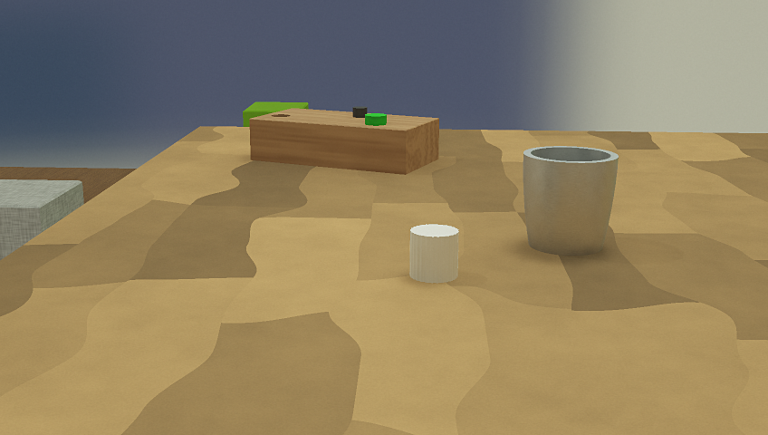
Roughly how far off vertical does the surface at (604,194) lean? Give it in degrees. 5
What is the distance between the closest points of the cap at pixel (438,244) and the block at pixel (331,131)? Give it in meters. 0.226
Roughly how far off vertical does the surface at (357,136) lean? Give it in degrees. 0
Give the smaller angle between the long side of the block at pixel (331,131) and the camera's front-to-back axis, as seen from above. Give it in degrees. 66
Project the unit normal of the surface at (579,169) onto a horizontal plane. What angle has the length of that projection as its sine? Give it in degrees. 89
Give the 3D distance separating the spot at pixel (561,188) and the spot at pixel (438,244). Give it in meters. 0.078
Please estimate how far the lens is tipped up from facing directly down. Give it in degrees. 76
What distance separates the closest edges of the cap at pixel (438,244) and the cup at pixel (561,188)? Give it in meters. 0.056
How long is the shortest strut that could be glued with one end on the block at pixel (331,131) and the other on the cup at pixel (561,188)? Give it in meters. 0.176
